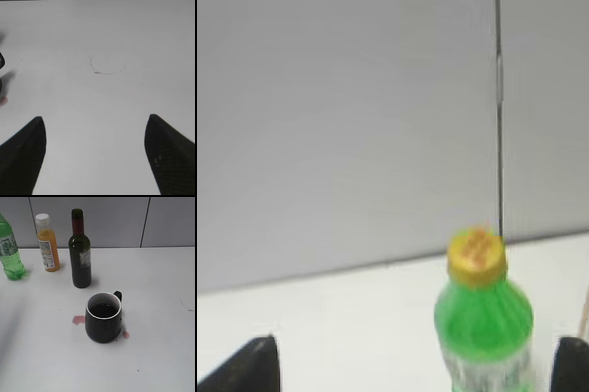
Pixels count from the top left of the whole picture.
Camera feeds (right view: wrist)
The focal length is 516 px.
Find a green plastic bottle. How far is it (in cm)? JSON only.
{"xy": [485, 333], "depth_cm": 30.8}
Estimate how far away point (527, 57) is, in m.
0.379
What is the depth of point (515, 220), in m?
0.533
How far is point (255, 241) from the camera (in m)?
0.529
